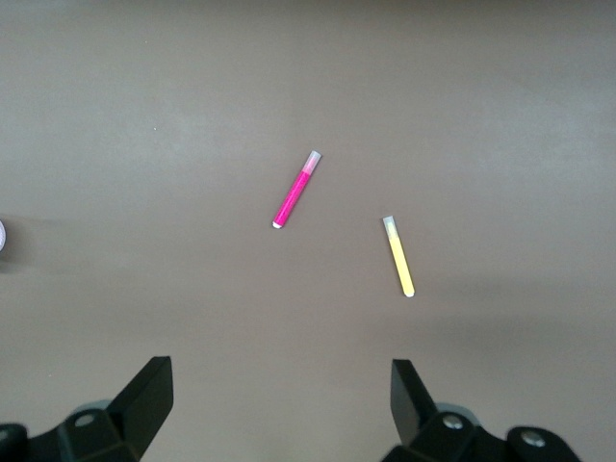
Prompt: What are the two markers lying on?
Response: The two markers are lying on a plain grey surface.

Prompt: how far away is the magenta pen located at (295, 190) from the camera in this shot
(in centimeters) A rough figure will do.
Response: The z-distance from the camera to the magenta pen located at (295, 190) is 58 centimeters.

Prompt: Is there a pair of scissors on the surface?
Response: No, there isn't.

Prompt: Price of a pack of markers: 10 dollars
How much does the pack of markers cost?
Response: The pack of markers costs 10 dollars.

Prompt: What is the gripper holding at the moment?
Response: The gripper isn't holding anything; its jaws are open and empty.

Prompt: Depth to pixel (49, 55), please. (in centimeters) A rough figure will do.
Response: Pixel (49, 55) appears at a camera distance of 59 centimeters.

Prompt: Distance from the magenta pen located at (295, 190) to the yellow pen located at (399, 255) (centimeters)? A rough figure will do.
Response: Taking depth into account, the yellow pen located at (399, 255) and the magenta pen located at (295, 190) are 19 centimeters apart.

